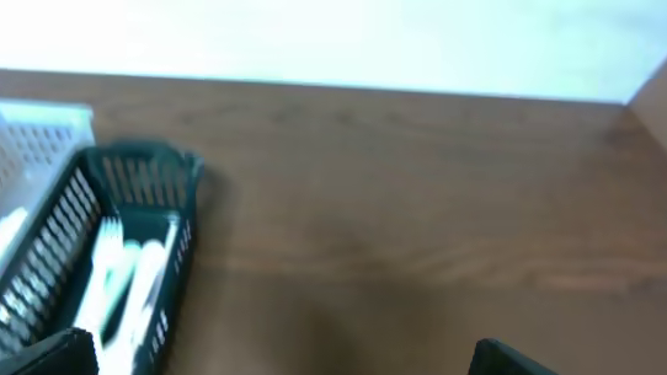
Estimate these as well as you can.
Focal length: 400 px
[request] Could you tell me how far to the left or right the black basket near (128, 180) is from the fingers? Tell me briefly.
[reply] Taken left-right from the claw, the black basket near (128, 180) is located 16.0 centimeters left.
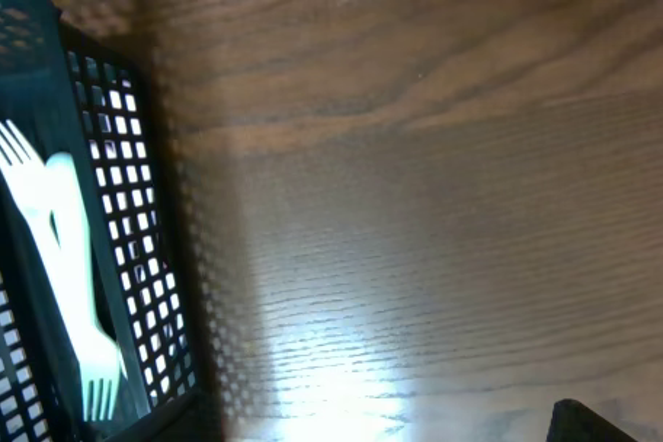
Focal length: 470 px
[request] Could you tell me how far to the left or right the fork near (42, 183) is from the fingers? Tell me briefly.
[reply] Taken left-right from the claw, the fork near (42, 183) is located 19.9 centimeters left.
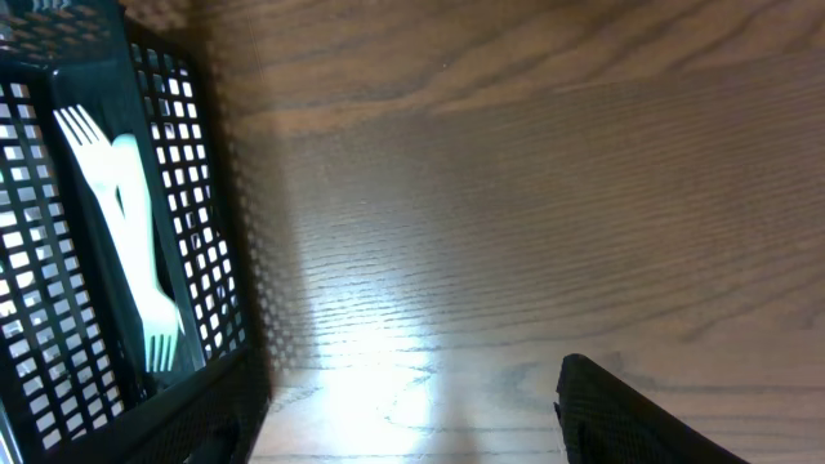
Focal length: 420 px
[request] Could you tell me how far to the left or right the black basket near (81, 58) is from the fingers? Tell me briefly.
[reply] Taken left-right from the claw, the black basket near (81, 58) is located 20.6 centimeters left.
